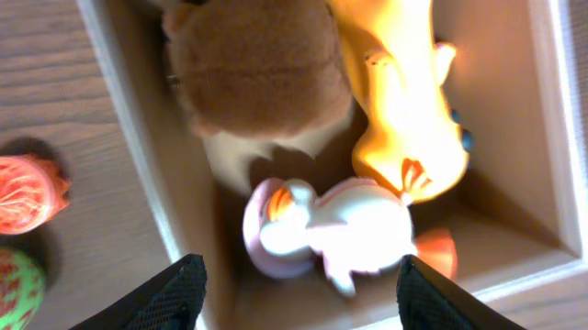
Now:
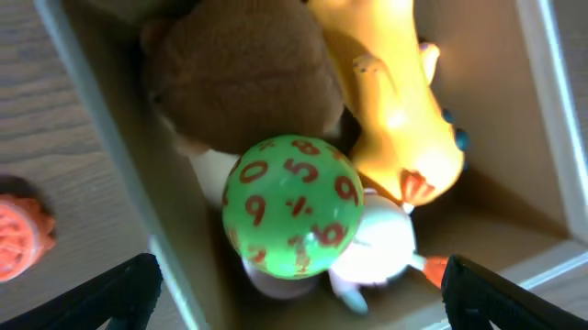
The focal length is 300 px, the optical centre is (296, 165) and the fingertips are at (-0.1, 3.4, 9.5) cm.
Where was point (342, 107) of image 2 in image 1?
[350, 100]
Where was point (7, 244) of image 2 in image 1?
[26, 199]
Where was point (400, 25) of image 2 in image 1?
[415, 21]
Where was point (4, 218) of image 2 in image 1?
[24, 176]
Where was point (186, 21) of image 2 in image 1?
[205, 11]
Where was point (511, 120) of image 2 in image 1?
[514, 126]
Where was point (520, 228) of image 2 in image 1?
[515, 234]
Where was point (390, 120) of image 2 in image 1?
[395, 112]
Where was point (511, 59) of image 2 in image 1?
[519, 63]
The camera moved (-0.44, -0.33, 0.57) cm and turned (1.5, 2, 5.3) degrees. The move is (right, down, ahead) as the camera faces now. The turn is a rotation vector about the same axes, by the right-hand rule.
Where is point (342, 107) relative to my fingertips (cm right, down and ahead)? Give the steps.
Same point in image 1: (350, 100)
Lens distortion: small
Corrected for the turn = (350, 100) rotated by (-1.5, -2, -5.3) degrees = (333, 104)
Parallax in x = 333 - 342 = -9 px, too small to triangulate
Depth ≈ 15.4 cm
Right of the camera = (x - centre x) · depth / focal length = (342 - 296) · 15.4 / 300 = 2.4 cm
Down from the camera = (y - centre y) · depth / focal length = (107 - 165) · 15.4 / 300 = -3.0 cm
Offset = (right, down, depth) - fingertips = (2.4, -3.0, 15.4) - (-0.1, 3.4, 9.5) = (2.5, -6.4, 5.9) cm
Would the fingertips close on that exact spot? no
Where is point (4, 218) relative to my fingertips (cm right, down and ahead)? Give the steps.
Same point in image 1: (24, 176)
Lens distortion: small
Corrected for the turn = (24, 176) rotated by (-1.5, -2, -5.3) degrees = (6, 211)
Parallax in y = 211 - 218 = -7 px, too small to triangulate
Depth ≈ 17.4 cm
Right of the camera ≈ -17.2 cm
Down from the camera ≈ 3.1 cm
Offset = (right, down, depth) - fingertips = (-17.2, 3.1, 17.4) - (-0.1, 3.4, 9.5) = (-17.1, -0.3, 7.9) cm
Would the fingertips close on that exact spot? no
